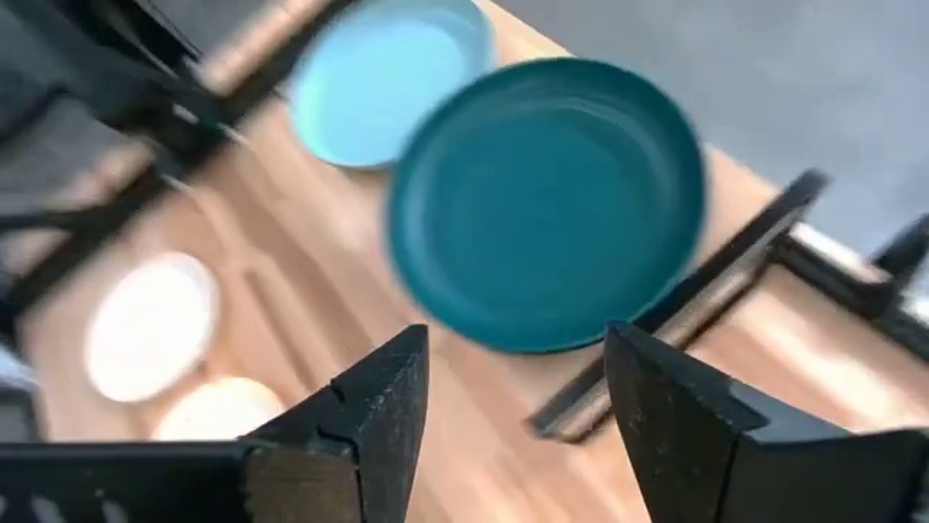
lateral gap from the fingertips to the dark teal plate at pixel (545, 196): 0.038 m right
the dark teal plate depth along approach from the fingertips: 0.217 m
